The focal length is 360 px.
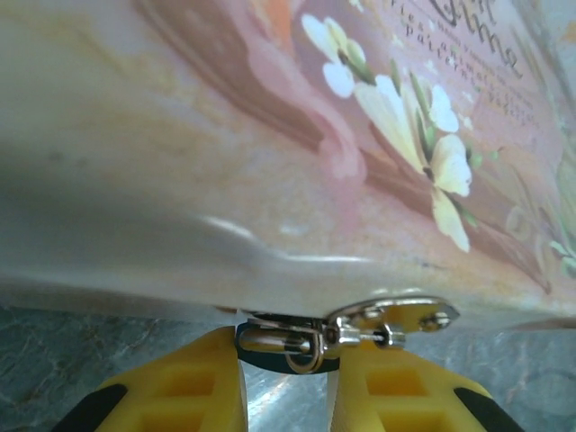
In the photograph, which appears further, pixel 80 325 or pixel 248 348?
pixel 80 325

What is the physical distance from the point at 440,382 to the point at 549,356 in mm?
333

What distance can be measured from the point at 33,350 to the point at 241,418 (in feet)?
0.249

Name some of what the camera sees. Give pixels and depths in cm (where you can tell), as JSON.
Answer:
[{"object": "pink tin", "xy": [271, 135]}, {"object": "padlock", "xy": [271, 342], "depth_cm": 7.3}]

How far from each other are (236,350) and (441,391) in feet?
0.137

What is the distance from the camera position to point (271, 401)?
0.145m

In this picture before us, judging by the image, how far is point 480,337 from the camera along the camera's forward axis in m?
0.249

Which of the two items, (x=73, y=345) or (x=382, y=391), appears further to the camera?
(x=73, y=345)

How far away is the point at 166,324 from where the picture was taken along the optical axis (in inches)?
4.97

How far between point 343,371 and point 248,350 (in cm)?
2.0

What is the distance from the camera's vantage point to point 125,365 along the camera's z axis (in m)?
0.116

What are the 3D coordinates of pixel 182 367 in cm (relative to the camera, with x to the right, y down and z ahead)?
(-2.1, 3.1, 7.1)

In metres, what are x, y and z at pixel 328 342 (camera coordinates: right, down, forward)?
(0.009, 0.024, 0.068)

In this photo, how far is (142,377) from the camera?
2.64 inches

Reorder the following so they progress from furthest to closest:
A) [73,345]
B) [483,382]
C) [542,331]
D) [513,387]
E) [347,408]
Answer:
[542,331] → [513,387] → [483,382] → [73,345] → [347,408]

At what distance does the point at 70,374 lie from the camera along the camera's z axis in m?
0.107

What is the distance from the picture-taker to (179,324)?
0.129 metres

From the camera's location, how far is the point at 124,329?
11.8 cm
